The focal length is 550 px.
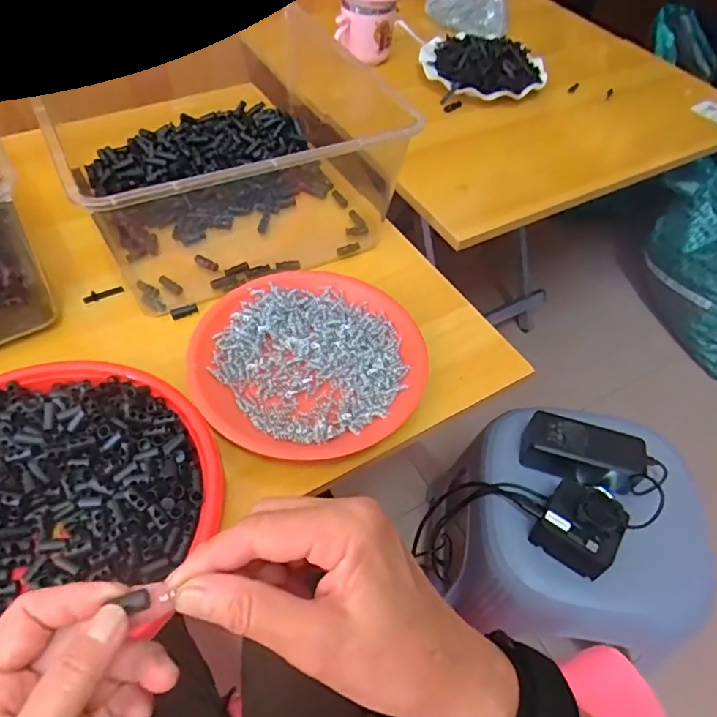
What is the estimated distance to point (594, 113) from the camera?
1.13 m

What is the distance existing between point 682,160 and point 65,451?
1.04 meters

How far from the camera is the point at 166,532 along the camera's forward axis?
367 millimetres

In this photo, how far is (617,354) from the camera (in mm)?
1346

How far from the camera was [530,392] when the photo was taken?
1.44m

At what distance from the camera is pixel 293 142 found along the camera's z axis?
66.2 cm

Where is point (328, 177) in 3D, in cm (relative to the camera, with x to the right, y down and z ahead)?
(-3.5, -21.5, 65.5)

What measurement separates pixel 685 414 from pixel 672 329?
0.23 meters

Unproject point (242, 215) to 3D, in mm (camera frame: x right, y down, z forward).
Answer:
(-126, -155, 600)

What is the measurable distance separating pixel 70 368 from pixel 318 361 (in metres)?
0.20

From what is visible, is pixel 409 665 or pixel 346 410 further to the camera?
pixel 346 410

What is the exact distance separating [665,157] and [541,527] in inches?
29.37

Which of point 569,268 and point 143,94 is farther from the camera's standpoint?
point 569,268

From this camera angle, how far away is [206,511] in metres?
0.38

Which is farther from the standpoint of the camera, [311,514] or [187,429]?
[187,429]

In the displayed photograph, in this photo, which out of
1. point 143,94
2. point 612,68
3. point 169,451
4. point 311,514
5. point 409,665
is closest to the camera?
point 409,665

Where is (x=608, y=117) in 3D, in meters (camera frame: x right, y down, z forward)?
(0.492, -0.475, 1.089)

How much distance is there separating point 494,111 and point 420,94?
0.11 meters

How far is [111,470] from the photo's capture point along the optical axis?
38.4 cm

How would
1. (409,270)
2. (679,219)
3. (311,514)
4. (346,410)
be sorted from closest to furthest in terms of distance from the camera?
(311,514), (346,410), (409,270), (679,219)

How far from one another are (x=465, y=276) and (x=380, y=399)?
1.00 meters

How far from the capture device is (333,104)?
0.72 metres

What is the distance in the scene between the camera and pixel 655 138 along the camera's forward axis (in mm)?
975
